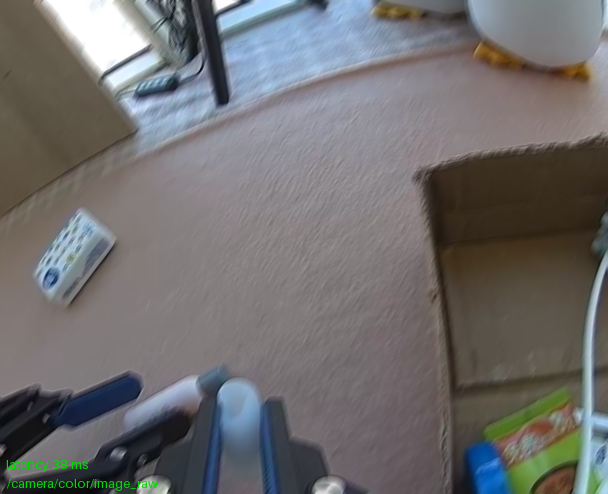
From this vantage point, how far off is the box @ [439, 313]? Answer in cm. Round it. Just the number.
14
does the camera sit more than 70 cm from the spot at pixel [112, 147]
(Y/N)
N.
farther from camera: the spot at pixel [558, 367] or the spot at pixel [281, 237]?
spot at pixel [281, 237]
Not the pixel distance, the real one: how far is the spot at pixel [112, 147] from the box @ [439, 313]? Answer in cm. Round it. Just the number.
41
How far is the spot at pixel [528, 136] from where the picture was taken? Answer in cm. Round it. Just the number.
24
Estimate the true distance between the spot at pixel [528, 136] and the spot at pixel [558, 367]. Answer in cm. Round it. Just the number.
16
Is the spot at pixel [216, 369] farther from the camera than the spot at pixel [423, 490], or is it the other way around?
spot at pixel [216, 369]
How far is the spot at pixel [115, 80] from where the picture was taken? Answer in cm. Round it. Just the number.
49
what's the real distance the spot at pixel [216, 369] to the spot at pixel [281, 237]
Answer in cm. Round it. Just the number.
10
